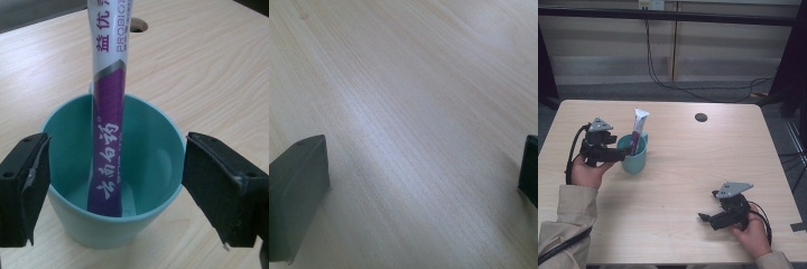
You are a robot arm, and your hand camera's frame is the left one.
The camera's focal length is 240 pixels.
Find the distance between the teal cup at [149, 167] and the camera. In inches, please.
7.6in.
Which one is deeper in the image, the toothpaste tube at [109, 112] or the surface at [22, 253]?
The surface at [22, 253].
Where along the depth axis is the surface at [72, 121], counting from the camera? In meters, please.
0.173m.
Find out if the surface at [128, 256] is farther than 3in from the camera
Yes.
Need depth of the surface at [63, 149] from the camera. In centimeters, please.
18.0cm.
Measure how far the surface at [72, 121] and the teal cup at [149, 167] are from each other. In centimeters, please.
6.9cm.
